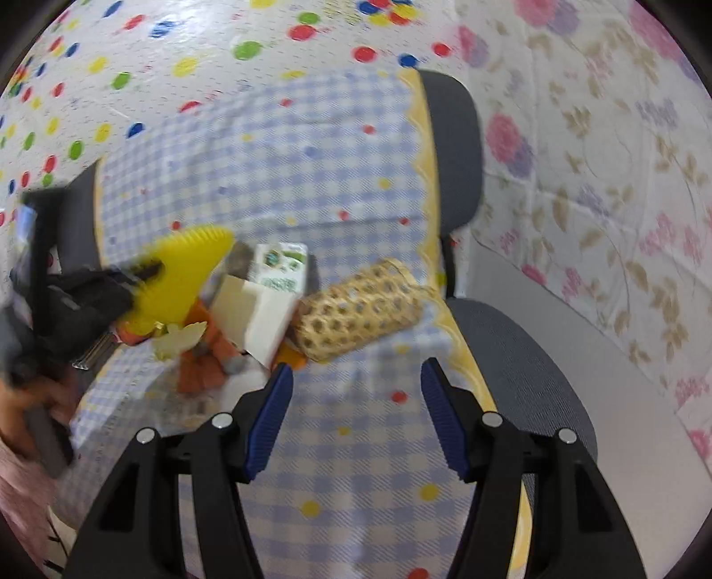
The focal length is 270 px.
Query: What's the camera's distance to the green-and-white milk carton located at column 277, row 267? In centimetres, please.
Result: Approximately 34.5 centimetres.
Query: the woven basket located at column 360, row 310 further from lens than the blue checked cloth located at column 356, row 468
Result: Yes
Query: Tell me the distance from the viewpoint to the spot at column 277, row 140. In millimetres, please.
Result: Around 312 millimetres.
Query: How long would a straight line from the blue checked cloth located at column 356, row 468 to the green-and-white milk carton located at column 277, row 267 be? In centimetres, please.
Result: Around 25.5 centimetres.
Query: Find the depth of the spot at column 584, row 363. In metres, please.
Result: Close to 0.367 metres.
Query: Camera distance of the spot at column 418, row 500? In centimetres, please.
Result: 16.0 centimetres.
